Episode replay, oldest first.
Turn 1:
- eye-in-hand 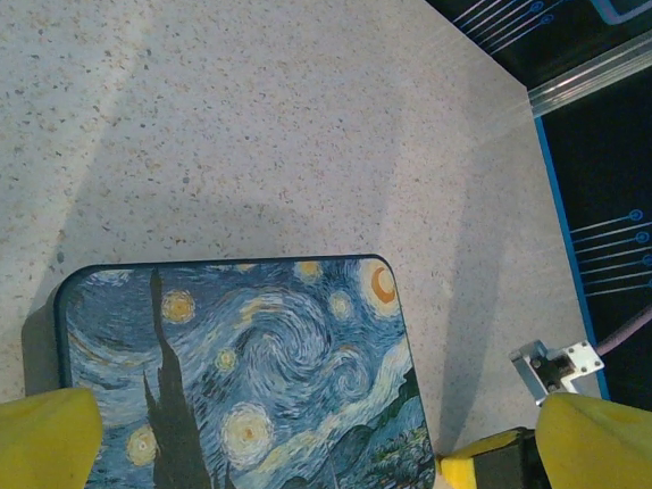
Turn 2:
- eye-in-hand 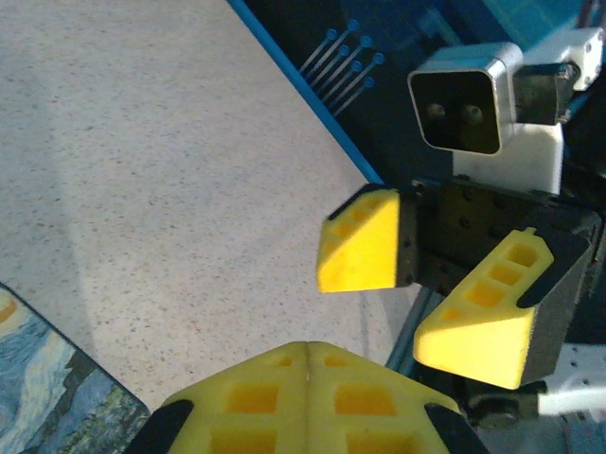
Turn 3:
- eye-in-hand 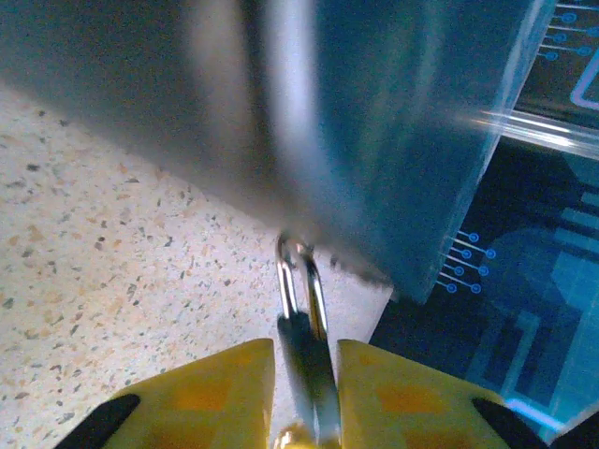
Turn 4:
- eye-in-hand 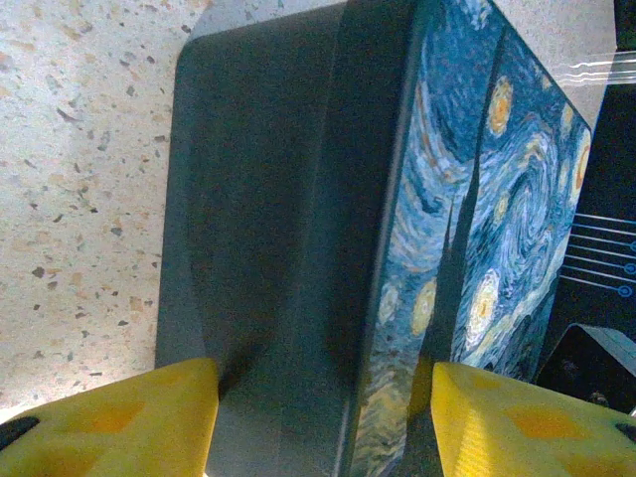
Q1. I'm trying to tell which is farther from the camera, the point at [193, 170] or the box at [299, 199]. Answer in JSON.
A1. {"result": "point at [193, 170]"}

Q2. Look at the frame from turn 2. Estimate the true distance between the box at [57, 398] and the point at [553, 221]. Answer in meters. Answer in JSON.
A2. {"result_m": 0.251}

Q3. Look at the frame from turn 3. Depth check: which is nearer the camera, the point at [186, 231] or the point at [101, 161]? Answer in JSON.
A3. {"result": "point at [101, 161]"}

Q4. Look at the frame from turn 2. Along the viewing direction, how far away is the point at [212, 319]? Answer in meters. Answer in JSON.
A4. {"result_m": 0.354}

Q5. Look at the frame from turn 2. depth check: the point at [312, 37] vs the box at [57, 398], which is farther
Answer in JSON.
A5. {"result": "point at [312, 37]"}

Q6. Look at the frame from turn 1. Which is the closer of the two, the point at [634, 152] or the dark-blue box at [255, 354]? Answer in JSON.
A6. {"result": "dark-blue box at [255, 354]"}

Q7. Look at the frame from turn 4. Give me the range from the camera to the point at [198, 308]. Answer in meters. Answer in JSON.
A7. {"result_m": 0.099}

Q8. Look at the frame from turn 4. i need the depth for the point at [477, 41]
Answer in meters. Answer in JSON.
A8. {"result_m": 0.070}

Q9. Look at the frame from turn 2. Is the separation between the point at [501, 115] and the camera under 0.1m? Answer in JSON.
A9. {"result": false}

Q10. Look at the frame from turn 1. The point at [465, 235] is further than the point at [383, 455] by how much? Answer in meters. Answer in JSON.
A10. {"result_m": 0.280}

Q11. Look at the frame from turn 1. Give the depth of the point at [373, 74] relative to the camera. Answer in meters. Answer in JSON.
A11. {"result_m": 0.448}

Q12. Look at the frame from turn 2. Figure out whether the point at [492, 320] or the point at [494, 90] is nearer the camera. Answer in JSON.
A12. {"result": "point at [492, 320]"}

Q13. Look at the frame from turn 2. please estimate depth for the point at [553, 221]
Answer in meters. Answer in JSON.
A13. {"result_m": 0.143}

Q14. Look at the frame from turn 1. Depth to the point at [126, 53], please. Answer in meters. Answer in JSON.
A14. {"result_m": 0.259}

